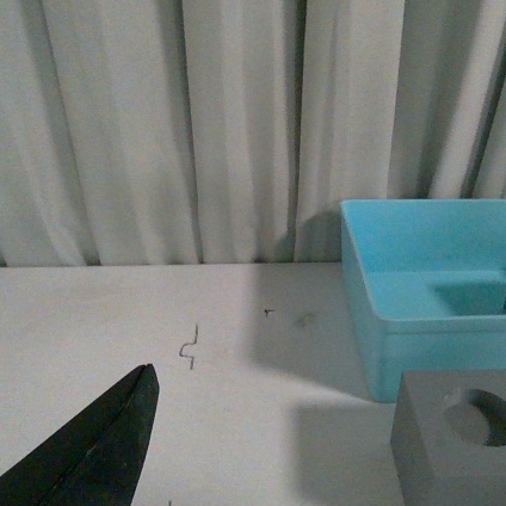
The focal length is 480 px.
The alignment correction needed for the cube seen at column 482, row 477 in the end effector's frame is 0.10 metres right and 0.17 metres down.
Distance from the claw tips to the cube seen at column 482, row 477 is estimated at 0.22 metres.
